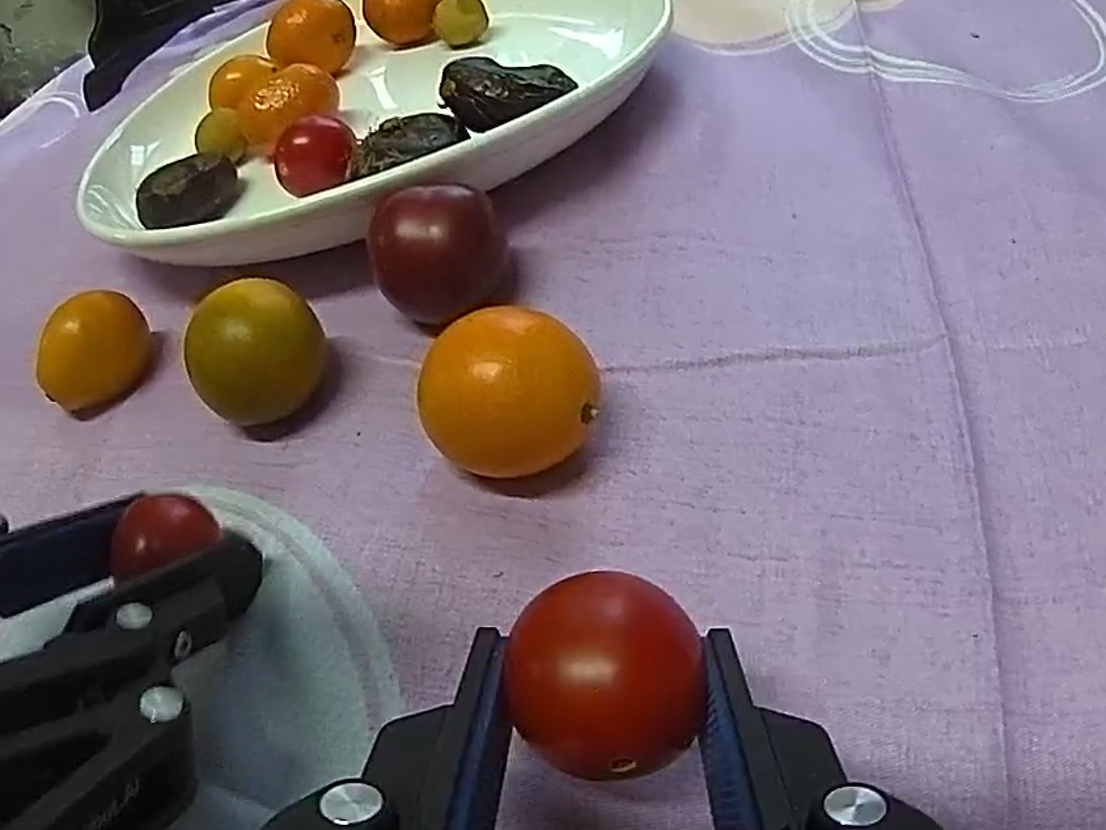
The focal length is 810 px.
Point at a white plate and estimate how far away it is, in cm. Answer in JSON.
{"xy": [589, 15], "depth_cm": 32.5}
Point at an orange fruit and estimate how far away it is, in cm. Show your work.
Position in the image: (509, 388)
Opposite edges: (416, 392), (598, 392)
Size in the image = 598 - 416 = 182 px
True size ≈ 3.9 cm
Distance from the camera = focal length · true size / size in the image = 810 · 3.9 / 182 = 17.4 cm
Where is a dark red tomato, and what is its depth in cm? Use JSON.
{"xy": [604, 659], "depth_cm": 10.2}
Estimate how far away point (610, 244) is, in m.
0.231
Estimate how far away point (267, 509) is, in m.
0.186
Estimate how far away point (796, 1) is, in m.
0.316
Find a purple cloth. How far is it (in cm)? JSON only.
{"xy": [1098, 428], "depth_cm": 15.9}
